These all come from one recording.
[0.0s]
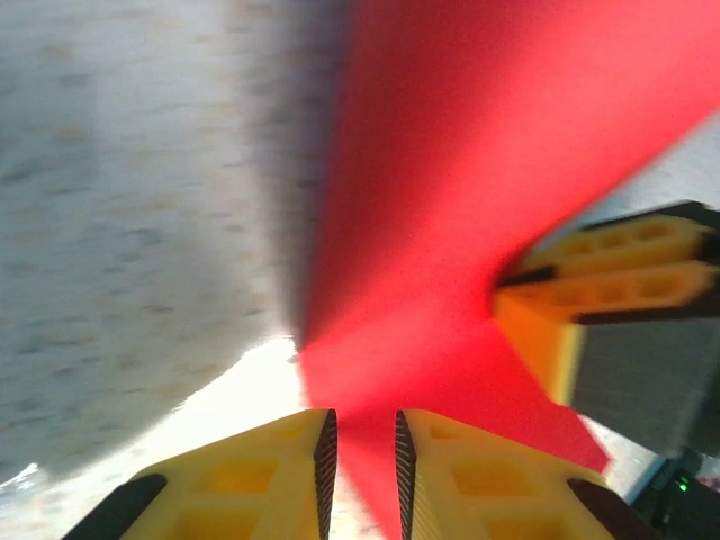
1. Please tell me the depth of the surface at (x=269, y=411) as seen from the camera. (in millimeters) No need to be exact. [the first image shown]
about 113 mm
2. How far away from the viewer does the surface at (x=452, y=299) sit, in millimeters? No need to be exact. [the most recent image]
about 147 mm
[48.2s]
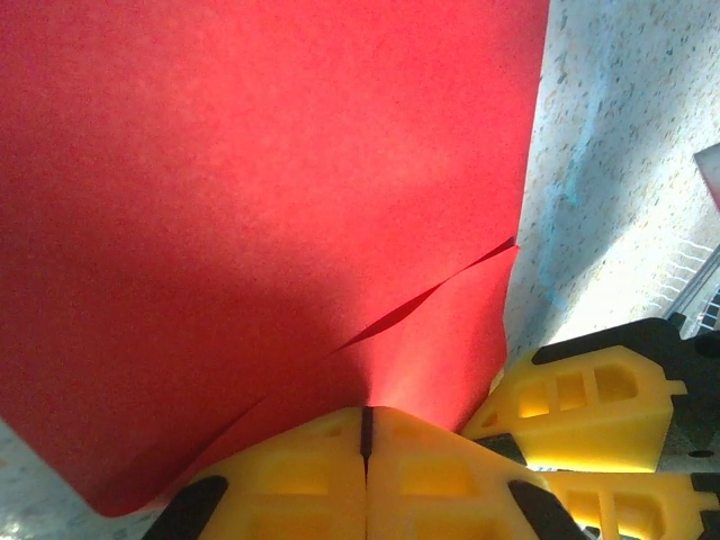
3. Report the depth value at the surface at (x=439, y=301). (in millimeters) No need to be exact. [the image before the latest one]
about 143 mm
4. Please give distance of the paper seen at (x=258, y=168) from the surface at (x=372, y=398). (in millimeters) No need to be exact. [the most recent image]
about 59 mm
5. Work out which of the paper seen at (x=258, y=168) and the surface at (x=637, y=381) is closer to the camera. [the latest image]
the paper seen at (x=258, y=168)
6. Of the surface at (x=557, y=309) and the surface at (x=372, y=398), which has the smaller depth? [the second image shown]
the surface at (x=372, y=398)
